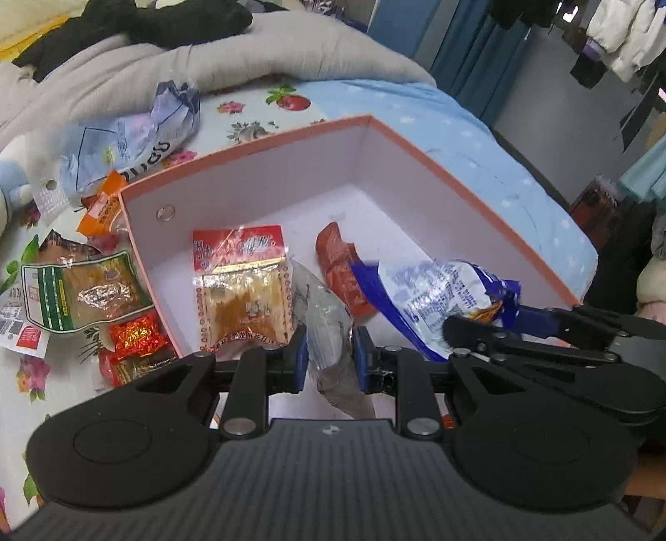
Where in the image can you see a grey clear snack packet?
(325, 316)

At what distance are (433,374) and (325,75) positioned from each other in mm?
707

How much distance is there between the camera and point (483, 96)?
5.757 feet

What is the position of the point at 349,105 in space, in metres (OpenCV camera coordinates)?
(0.035, -0.325, 0.591)

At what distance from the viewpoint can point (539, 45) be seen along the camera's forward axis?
130.8 cm

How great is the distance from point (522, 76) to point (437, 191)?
206.2 centimetres

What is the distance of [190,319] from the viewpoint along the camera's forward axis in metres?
0.285

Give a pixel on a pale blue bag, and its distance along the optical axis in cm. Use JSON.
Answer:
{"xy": [133, 137], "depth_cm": 38.0}

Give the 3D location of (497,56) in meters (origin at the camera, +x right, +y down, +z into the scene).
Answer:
(1.091, -1.365, 1.519)

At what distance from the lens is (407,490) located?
0.042m

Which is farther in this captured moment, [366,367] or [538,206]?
[538,206]

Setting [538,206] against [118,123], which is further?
[538,206]

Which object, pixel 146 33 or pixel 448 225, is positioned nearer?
pixel 448 225

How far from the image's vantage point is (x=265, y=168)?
0.320m

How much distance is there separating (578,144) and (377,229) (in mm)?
1992

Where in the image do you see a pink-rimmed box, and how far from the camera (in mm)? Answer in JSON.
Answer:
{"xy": [266, 141], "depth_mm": 294}

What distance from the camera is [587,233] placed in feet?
3.839

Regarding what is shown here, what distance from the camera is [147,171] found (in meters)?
0.383

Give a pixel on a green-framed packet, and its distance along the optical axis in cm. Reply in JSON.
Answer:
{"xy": [79, 291], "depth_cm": 23.4}

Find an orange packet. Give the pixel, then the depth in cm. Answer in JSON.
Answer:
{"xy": [104, 207], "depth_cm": 29.0}

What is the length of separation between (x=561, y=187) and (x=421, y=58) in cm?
134.0

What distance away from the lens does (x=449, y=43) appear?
5.629 ft

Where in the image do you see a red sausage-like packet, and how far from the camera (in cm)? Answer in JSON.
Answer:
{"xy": [341, 266], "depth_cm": 31.8}
